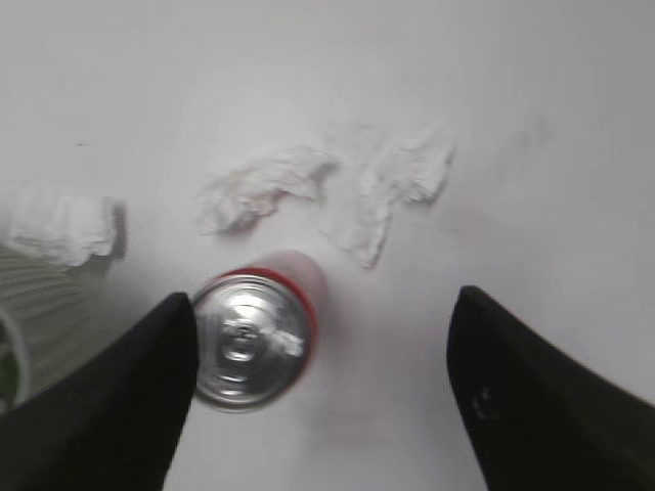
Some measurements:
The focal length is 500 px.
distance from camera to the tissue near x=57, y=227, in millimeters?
331 mm
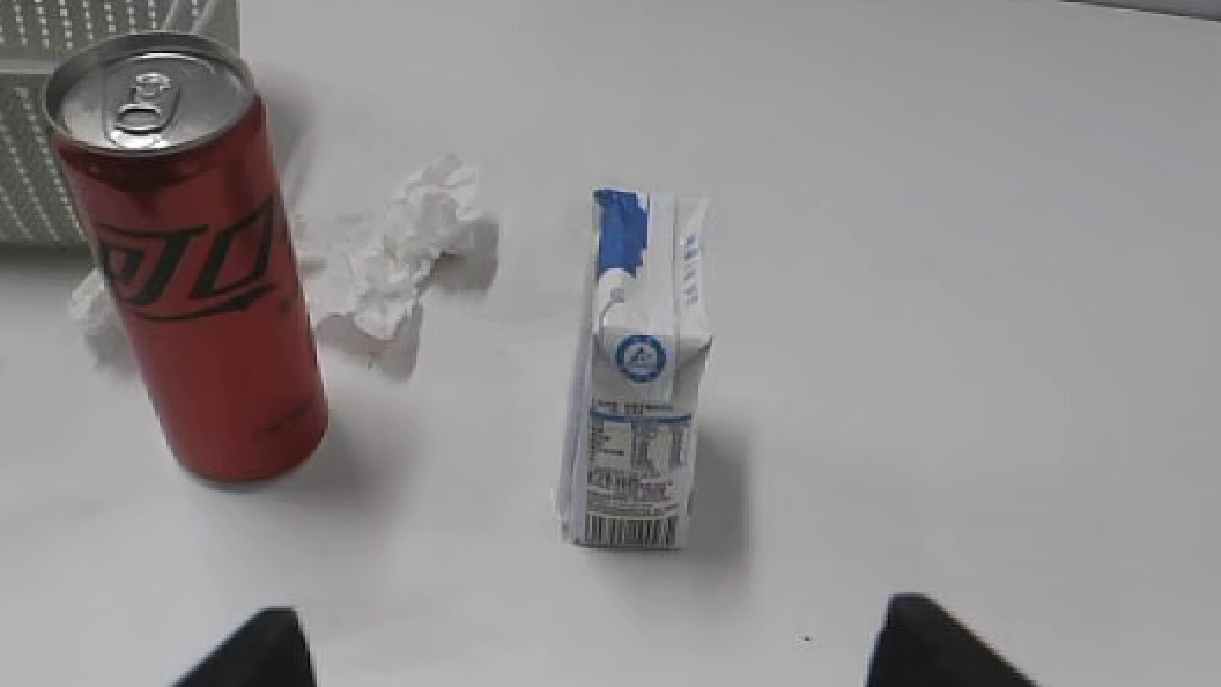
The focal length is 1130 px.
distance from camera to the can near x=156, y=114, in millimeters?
297 mm
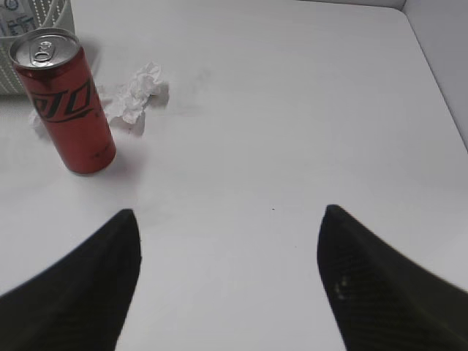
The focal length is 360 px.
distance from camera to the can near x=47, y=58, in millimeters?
284 mm
